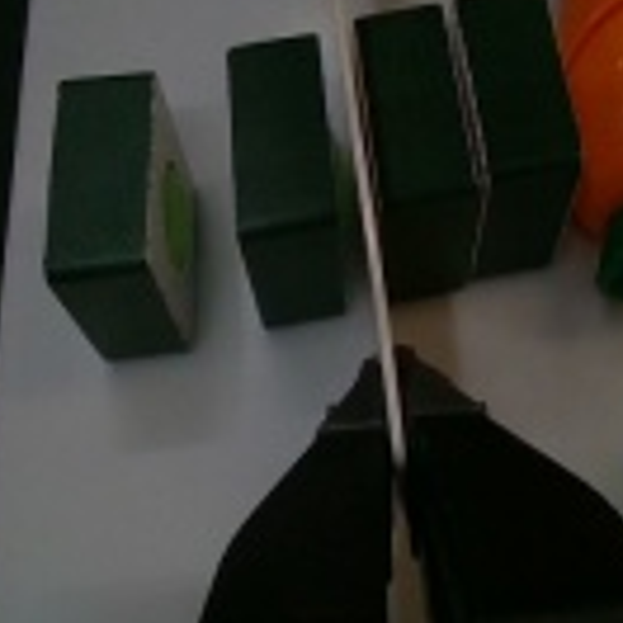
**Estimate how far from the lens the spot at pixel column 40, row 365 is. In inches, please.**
approx. 8.1 inches

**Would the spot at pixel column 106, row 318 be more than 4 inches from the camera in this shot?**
yep

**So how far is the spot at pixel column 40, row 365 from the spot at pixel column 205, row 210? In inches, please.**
approx. 2.1 inches

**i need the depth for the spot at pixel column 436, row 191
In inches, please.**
approx. 6.3 inches

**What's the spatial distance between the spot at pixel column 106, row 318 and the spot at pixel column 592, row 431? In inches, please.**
approx. 4.8 inches

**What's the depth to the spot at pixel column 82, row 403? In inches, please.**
approx. 7.9 inches

